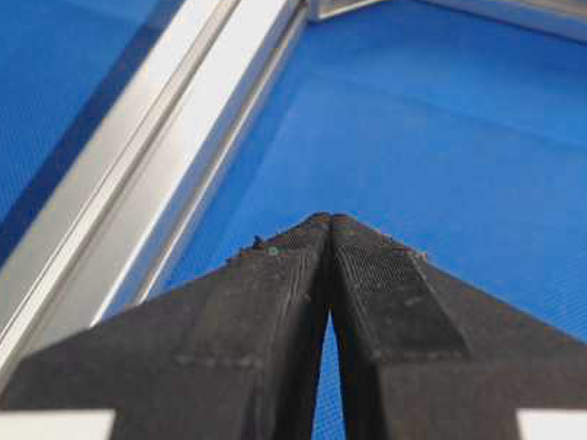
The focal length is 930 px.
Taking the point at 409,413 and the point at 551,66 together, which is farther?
the point at 551,66

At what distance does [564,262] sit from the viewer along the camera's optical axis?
26.4 centimetres

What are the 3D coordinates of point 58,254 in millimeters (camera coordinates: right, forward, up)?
(-57, 226, -8)

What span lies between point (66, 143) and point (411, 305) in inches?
8.25

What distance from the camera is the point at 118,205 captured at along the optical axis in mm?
241

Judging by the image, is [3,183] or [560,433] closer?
[560,433]

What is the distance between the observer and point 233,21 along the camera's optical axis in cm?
28.4

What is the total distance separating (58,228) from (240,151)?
2.88 inches

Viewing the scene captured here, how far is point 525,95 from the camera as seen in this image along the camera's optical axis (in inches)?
11.95

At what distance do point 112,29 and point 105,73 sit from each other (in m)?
0.021

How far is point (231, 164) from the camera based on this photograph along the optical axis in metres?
0.281

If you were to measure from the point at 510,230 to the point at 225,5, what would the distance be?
0.364ft

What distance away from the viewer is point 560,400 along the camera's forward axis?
0.229 feet

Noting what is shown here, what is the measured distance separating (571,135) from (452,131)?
0.126 feet

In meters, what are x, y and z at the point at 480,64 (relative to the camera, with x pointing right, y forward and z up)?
(0.063, 0.311, 0.053)

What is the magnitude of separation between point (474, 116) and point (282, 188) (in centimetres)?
6.9

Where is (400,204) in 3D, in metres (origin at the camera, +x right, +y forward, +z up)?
(0.032, 0.275, 0.005)

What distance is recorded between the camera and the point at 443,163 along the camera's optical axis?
0.285m

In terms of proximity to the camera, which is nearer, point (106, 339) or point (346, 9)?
point (106, 339)

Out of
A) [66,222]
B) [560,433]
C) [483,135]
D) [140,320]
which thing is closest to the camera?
[560,433]

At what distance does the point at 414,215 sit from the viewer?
0.273m

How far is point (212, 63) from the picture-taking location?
0.271m

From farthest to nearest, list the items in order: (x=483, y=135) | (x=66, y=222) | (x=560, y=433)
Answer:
(x=483, y=135) → (x=66, y=222) → (x=560, y=433)
